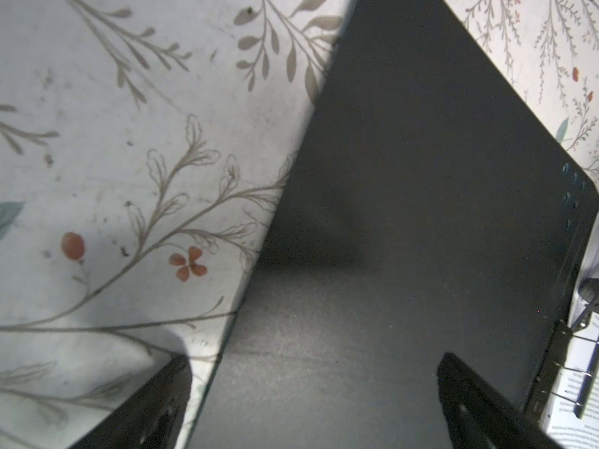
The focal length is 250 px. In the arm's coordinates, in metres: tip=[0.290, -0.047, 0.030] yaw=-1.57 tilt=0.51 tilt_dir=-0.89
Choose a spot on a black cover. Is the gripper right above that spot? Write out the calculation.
Black cover: at (424, 247)
Spot straight below the gripper: (293, 340)
Gap right in the picture ≈ 0.075 m
Gap up in the picture ≈ 0.033 m
Picture right, in the arm's axes = (cos(yaw), sin(yaw)) = (cos(-1.57), sin(-1.57)) = (0.001, -1.000)
Picture up, in the arm's axes = (-sin(yaw), cos(yaw)) = (1.000, 0.001)
Move = gap right × picture right + gap up × picture up = 0.075 × (0.001, -1.000) + 0.033 × (1.000, 0.001) = (0.033, -0.075) m
Goal = tip + move = (0.290, -0.047) + (0.033, -0.075) = (0.323, -0.122) m
Length of the move = √(0.033² + (-0.075)²) = 0.082 m
Lined up (within 0.02 m)? 0.082 ≥ 0.02, so no
